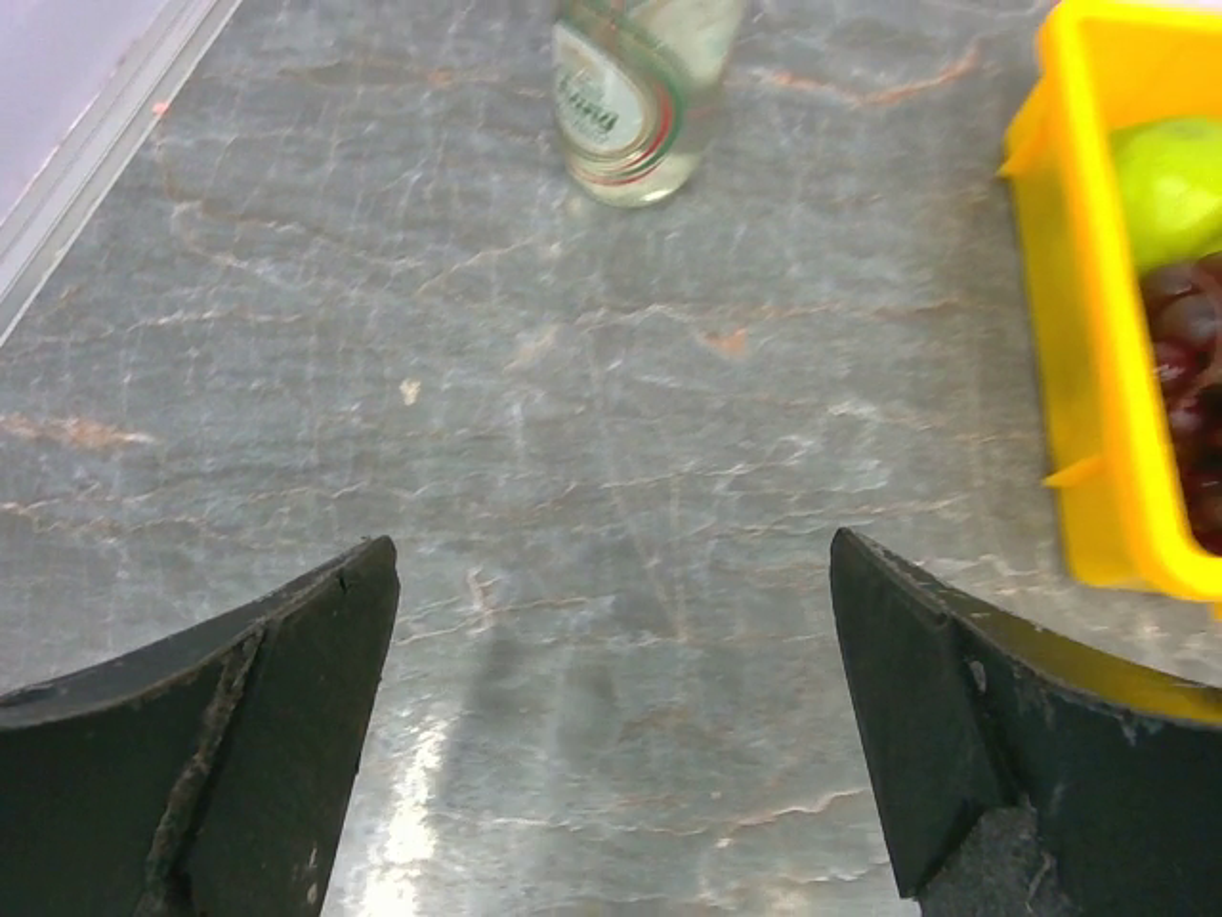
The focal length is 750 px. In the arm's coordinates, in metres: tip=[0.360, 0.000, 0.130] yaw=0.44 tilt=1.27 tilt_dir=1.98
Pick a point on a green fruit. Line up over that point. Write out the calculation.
Green fruit: pixel (1169, 161)
Spot straight below the gripper: (584, 650)
Gap right in the image ≈ 0.209 m
Gap up in the image ≈ 0.166 m
Image right, in the arm's axes = (cos(yaw), sin(yaw)) = (cos(0.44), sin(0.44)) = (0.905, 0.426)
Image up, in the arm's axes = (-sin(yaw), cos(yaw)) = (-0.426, 0.905)
Move = gap right × image right + gap up × image up = 0.209 × (0.905, 0.426) + 0.166 × (-0.426, 0.905) = (0.118, 0.239) m
Target = tip + move = (0.360, 0.000) + (0.118, 0.239) = (0.478, 0.239) m
Distance to move = √(0.118² + 0.239²) = 0.267 m
Lined up before the move (within 0.02 m)? 0.267 ≥ 0.02, so no
